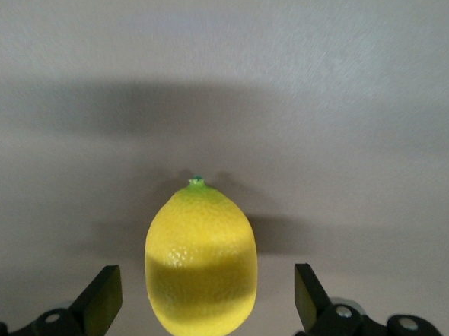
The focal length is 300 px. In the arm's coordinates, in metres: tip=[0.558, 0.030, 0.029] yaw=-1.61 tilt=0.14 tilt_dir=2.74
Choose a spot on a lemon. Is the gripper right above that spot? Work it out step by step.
Lemon: at (201, 270)
Spot straight below the gripper: (208, 268)
Offset right in the image ≈ -0.001 m
Offset up in the image ≈ 0.016 m
Image right, in the arm's axes = (cos(yaw), sin(yaw)) = (cos(-1.61), sin(-1.61)) = (-0.039, -0.999)
Image up, in the arm's axes = (-sin(yaw), cos(yaw)) = (0.999, -0.039)
Move = offset right × image right + offset up × image up = -0.001 × (-0.039, -0.999) + 0.016 × (0.999, -0.039) = (0.016, 0.000) m
New position = tip + move = (0.558, 0.030) + (0.016, 0.000) = (0.574, 0.030) m
Length of the move = √(0.016² + 0.000²) = 0.016 m
Lined up (within 0.02 m)? 0.016 < 0.02, so yes
